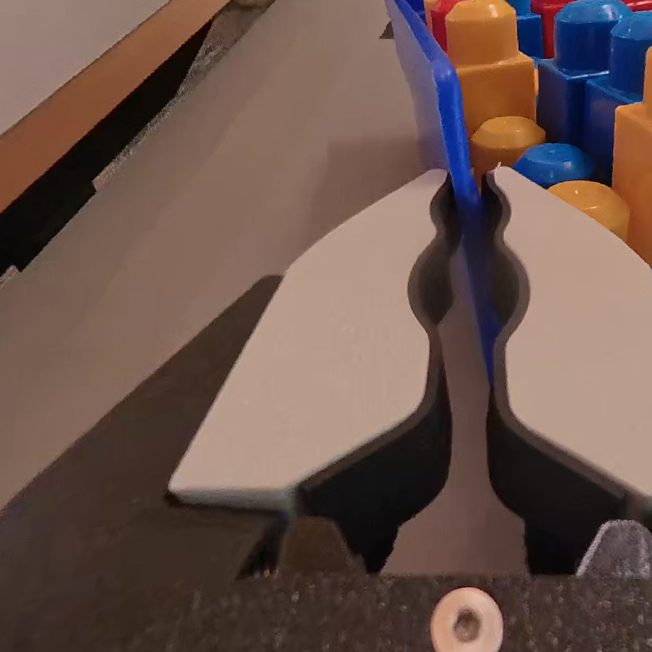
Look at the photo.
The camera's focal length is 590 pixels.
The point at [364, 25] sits 492 mm from the camera.
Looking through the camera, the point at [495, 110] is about 207 mm away.
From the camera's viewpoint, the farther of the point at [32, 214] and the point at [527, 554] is the point at [32, 214].
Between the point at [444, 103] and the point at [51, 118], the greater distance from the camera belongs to the point at [51, 118].
